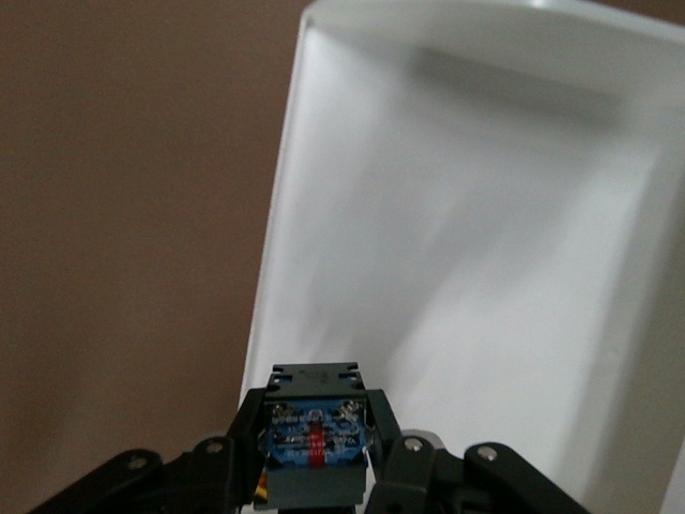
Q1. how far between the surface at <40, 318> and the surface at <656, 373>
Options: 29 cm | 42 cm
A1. 42 cm

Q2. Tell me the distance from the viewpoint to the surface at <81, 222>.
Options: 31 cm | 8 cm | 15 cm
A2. 31 cm

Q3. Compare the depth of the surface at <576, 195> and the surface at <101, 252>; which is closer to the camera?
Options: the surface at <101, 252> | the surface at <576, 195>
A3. the surface at <576, 195>

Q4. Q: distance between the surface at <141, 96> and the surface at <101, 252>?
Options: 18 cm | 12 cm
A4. 12 cm

